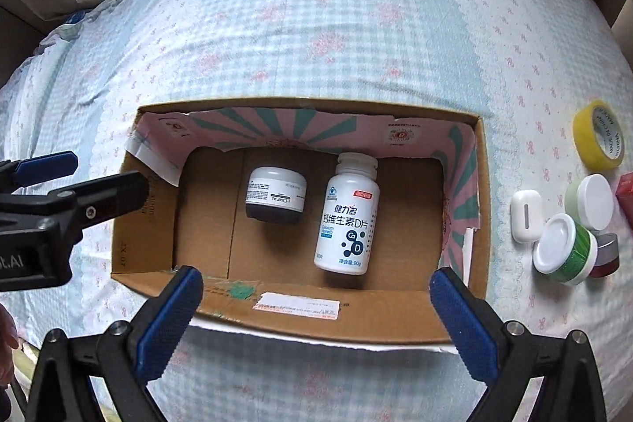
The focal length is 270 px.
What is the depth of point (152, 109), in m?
0.217
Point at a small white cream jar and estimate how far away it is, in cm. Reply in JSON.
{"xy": [275, 194], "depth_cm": 23.3}
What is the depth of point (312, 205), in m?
0.270
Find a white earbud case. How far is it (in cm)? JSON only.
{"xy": [527, 215], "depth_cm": 22.2}
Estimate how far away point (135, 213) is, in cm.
22.6
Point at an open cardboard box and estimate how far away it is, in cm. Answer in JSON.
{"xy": [406, 321], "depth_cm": 17.5}
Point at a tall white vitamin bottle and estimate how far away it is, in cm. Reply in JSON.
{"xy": [348, 226], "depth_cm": 22.1}
